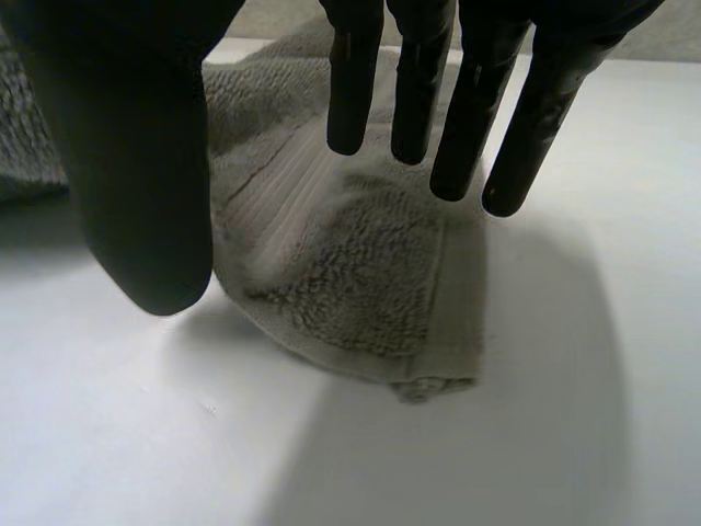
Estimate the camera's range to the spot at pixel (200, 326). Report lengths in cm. 23.1 centimeters
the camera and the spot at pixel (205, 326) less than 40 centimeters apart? yes
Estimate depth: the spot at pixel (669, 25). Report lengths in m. 0.519 meters
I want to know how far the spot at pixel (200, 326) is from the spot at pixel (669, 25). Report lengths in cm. 63.7 centimeters
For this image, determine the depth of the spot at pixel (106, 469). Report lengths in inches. 7.1 inches
